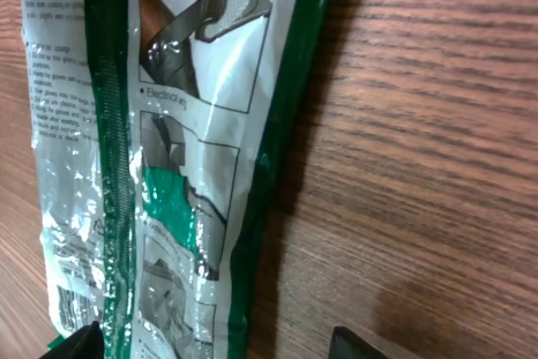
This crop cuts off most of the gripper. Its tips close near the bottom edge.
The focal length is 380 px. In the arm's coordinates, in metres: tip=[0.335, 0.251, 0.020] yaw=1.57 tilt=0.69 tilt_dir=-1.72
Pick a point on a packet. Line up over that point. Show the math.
Packet: pixel (200, 62)
Going straight down, the gripper lands at: (279, 292)
Offset right in the image ≈ -0.017 m
Offset up in the image ≈ 0.068 m
Image right, in the arm's axes = (cos(yaw), sin(yaw)) = (cos(1.57), sin(1.57)) = (0.001, 1.000)
Image up, in the arm's axes = (-sin(yaw), cos(yaw)) = (-1.000, 0.001)
Move = offset right · image right + offset up · image up = -0.017 · (0.001, 1.000) + 0.068 · (-1.000, 0.001) = (-0.068, -0.017) m
Target = tip + move = (0.335, 0.251) + (-0.068, -0.017) = (0.267, 0.234) m
Length of the move = √((-0.068)² + (-0.017)²) = 0.070 m
Lined up before the move (within 0.02 m)? 0.070 ≥ 0.02, so no
